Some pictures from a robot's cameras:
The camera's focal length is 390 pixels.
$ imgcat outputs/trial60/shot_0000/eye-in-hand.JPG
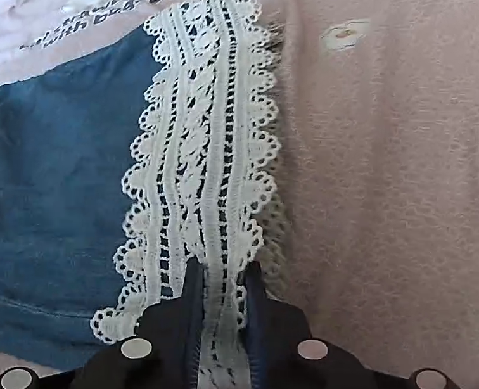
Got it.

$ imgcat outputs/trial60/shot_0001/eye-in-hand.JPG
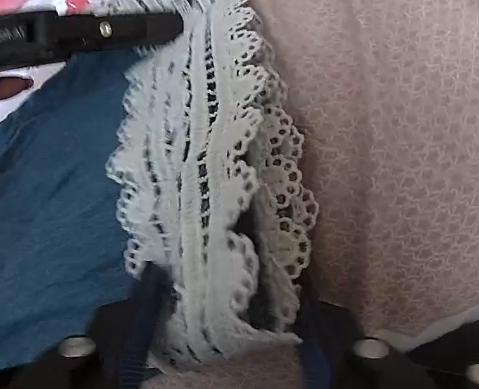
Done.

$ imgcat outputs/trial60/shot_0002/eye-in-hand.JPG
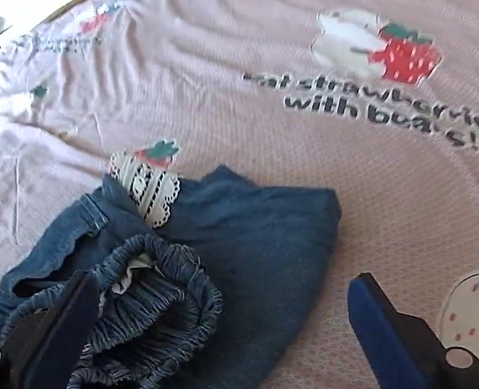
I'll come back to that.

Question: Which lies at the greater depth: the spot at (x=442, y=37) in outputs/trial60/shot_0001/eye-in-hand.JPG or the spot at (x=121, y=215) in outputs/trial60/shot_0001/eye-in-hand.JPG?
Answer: The spot at (x=121, y=215) in outputs/trial60/shot_0001/eye-in-hand.JPG

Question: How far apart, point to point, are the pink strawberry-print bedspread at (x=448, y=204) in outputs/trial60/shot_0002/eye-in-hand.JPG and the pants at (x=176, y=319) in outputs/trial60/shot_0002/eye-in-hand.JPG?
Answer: 18.5 cm

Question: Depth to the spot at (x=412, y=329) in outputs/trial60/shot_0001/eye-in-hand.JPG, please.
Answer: 10.6 cm

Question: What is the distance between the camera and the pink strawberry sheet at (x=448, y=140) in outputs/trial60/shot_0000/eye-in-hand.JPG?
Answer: 13.7 cm

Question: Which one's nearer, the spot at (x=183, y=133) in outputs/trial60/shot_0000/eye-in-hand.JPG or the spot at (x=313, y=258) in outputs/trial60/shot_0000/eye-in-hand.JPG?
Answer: The spot at (x=313, y=258) in outputs/trial60/shot_0000/eye-in-hand.JPG

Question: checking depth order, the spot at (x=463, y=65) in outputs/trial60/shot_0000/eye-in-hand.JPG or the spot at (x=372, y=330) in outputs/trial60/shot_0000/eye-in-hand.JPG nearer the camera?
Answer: The spot at (x=372, y=330) in outputs/trial60/shot_0000/eye-in-hand.JPG

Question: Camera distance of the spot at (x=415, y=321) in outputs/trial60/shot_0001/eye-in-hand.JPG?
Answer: 10.5 cm

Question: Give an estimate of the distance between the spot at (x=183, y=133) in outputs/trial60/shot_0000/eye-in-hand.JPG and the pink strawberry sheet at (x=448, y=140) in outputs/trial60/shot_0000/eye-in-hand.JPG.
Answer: 10.8 cm

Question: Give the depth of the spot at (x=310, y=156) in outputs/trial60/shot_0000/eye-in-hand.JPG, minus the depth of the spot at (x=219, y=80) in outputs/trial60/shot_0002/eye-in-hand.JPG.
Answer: -25.3 cm

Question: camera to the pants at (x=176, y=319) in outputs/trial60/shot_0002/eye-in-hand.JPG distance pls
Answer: 18.4 cm

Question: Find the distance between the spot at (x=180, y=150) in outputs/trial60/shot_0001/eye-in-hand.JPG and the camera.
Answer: 12.0 cm

